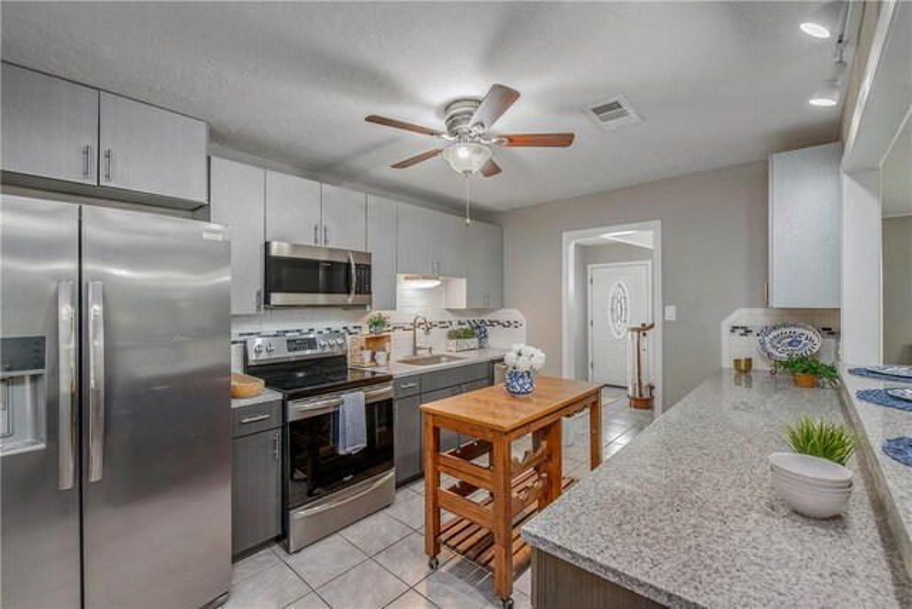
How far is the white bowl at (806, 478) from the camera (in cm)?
97.8
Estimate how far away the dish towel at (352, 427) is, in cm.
257.2
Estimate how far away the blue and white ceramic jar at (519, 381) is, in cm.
236.9
